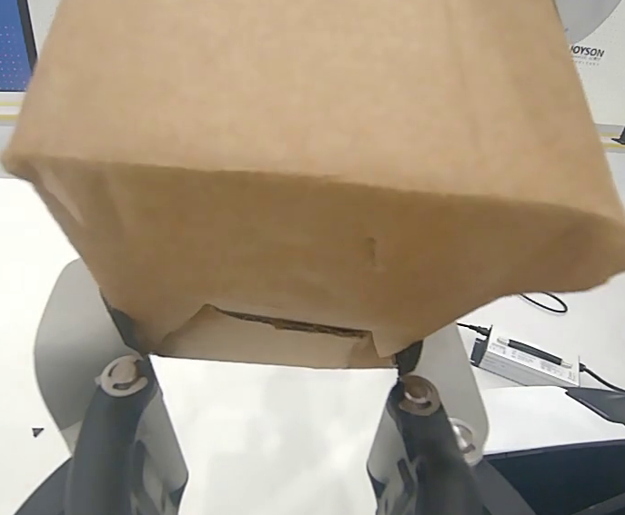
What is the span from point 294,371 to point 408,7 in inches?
12.91

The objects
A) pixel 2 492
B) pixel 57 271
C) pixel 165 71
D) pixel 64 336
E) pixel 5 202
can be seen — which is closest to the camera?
pixel 165 71

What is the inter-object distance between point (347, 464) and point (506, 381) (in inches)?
42.91

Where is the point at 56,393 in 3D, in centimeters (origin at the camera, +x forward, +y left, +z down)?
(8.6, 5.5, 2.9)

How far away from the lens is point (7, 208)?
51.2 cm

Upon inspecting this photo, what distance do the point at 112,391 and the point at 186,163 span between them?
5.6 cm

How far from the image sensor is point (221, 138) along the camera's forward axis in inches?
1.95

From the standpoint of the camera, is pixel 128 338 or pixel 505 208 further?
pixel 128 338

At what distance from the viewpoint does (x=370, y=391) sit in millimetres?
360

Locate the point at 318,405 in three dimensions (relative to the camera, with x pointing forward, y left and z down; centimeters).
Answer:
(33.6, -0.5, 11.6)

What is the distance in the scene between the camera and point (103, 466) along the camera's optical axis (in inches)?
2.69

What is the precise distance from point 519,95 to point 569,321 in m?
1.719

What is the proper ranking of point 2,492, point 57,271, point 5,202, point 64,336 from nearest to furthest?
point 64,336 → point 2,492 → point 57,271 → point 5,202

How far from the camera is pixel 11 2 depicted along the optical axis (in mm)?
2398

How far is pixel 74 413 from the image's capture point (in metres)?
0.086

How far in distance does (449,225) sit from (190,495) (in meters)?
0.270

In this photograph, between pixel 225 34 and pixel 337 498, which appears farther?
pixel 337 498

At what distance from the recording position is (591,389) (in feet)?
2.443

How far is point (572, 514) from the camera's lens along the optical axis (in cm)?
60.1

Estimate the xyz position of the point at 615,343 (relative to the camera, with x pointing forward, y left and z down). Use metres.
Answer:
(1.455, -0.991, 0.282)

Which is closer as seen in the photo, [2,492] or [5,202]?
[2,492]

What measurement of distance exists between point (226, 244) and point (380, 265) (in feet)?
0.072

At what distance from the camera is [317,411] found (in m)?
0.332
